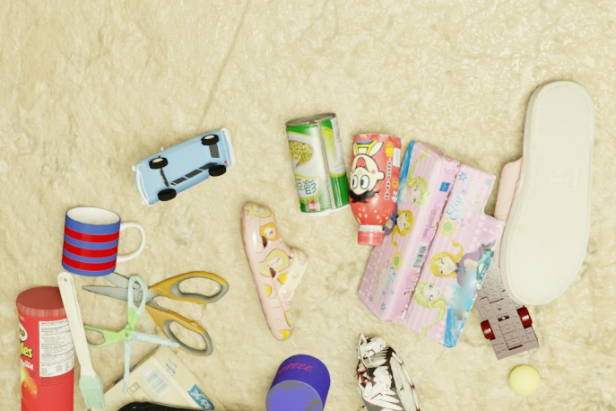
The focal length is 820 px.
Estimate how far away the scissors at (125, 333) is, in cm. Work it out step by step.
Edge pixels: (126, 281), (179, 347)
Actual size across the view ≈ 12.1 cm
Size in pixels = √((179 − 126)² + (347 − 281)²) = 85 px
Distance from the camera = focal length × actual size / size in pixels = 820 × 12.1 / 85 = 116.7 cm
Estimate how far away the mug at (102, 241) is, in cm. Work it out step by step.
Edge pixels: (63, 241), (145, 241)
Actual size across the view ≈ 11.5 cm
Size in pixels = 145 − 63 = 82 px
Distance from the camera = focal length × actual size / size in pixels = 820 × 11.5 / 82 = 115.0 cm
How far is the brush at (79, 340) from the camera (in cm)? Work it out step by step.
Edge pixels: (66, 271), (96, 409)
Actual size across the view ≈ 20.0 cm
Size in pixels = √((96 − 66)² + (409 − 271)²) = 141 px
Distance from the camera = focal length × actual size / size in pixels = 820 × 20.0 / 141 = 116.3 cm
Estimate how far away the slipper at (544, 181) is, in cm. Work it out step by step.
Edge pixels: (575, 82), (531, 306)
Actual size across the view ≈ 27.8 cm
Size in pixels = √((575 − 531)² + (306 − 82)²) = 228 px
Distance from the camera = focal length × actual size / size in pixels = 820 × 27.8 / 228 = 100.0 cm
